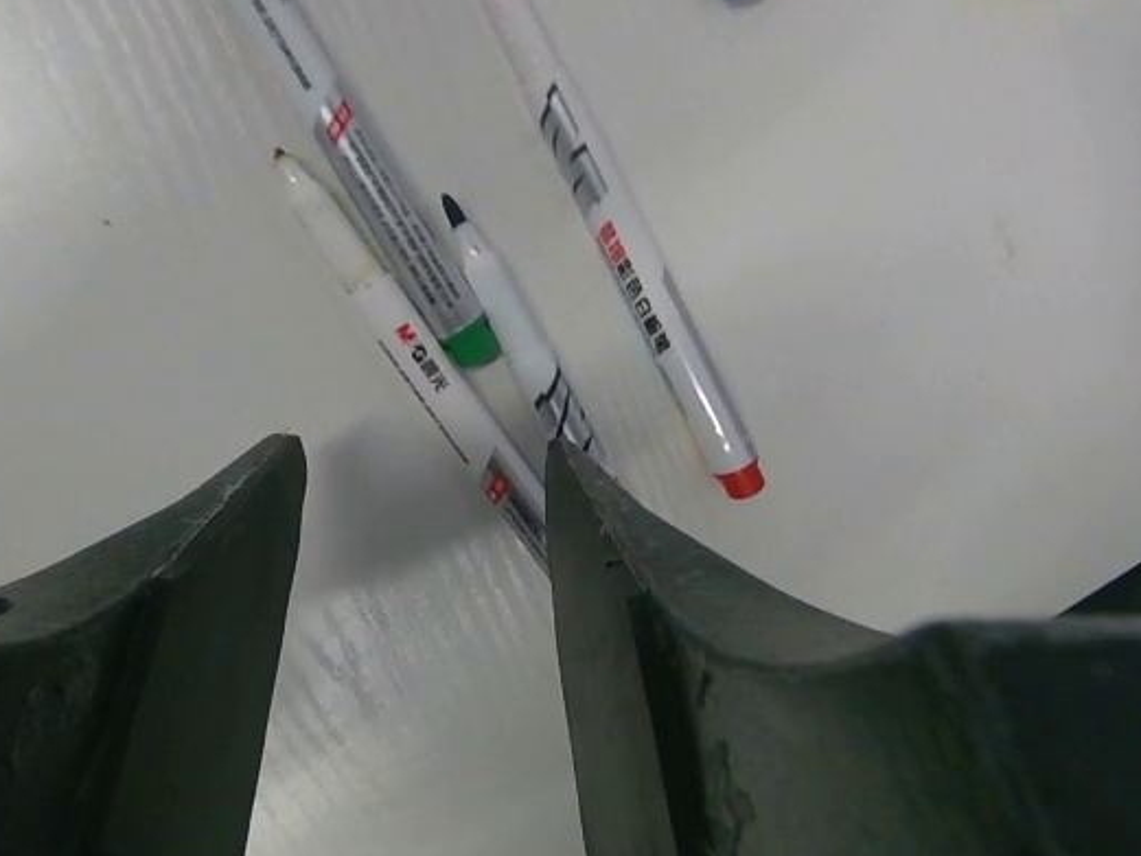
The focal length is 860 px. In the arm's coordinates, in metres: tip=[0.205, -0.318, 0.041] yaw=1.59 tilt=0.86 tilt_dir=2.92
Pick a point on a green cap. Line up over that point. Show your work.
Green cap: pixel (471, 344)
Spot straight below the gripper: (430, 442)
Offset right in the picture ≈ 0.007 m
Offset up in the picture ≈ 0.020 m
Picture right, in the arm's axes = (cos(yaw), sin(yaw)) = (cos(1.59), sin(1.59)) = (-0.019, 1.000)
Picture up, in the arm's axes = (-sin(yaw), cos(yaw)) = (-1.000, -0.019)
Move = offset right · picture right + offset up · picture up = 0.007 · (-0.019, 1.000) + 0.020 · (-1.000, -0.019) = (-0.020, 0.007) m
Goal = tip + move = (0.205, -0.318) + (-0.020, 0.007) = (0.185, -0.311) m
Length of the move = √((-0.020)² + 0.007²) = 0.021 m
Lined up to begin with (within 0.02 m)? 0.021 ≥ 0.02, so no
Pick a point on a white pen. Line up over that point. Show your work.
White pen: pixel (583, 158)
Spot straight below the gripper: (430, 442)
Offset right in the picture ≈ 0.030 m
Offset up in the picture ≈ 0.057 m
Picture right, in the arm's axes = (cos(yaw), sin(yaw)) = (cos(1.59), sin(1.59)) = (-0.019, 1.000)
Picture up, in the arm's axes = (-sin(yaw), cos(yaw)) = (-1.000, -0.019)
Move = offset right · picture right + offset up · picture up = 0.030 · (-0.019, 1.000) + 0.057 · (-1.000, -0.019) = (-0.058, 0.029) m
Goal = tip + move = (0.205, -0.318) + (-0.058, 0.029) = (0.147, -0.289) m
Length of the move = √((-0.058)² + 0.029²) = 0.065 m
Lined up to begin with (within 0.02 m)? 0.065 ≥ 0.02, so no
